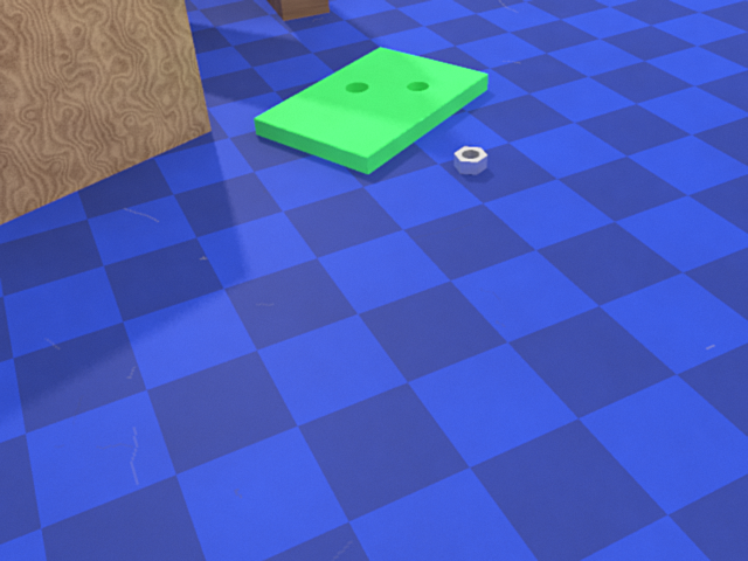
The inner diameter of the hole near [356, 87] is 1.3 cm.
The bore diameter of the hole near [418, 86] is 1.2 cm.
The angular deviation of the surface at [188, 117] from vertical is 0°.
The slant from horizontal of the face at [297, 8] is 90°.
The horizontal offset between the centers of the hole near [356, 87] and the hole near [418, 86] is 3.2 cm.
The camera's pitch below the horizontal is 39°.
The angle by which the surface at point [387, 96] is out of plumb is 90°.
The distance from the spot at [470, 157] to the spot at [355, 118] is 6.2 cm.
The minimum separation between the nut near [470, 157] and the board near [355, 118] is 2.9 cm.
